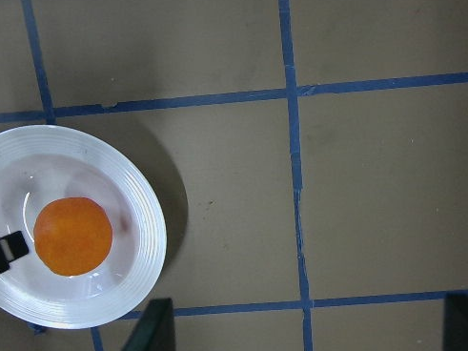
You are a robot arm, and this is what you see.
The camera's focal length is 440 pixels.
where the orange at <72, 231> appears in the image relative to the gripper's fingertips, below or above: above
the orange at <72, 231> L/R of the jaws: left
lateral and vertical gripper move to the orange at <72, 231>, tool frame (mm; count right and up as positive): [-206, -49]
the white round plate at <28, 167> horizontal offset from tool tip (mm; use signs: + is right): -258
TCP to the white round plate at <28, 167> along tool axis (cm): 28.4
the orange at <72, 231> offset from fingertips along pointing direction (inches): 10.4
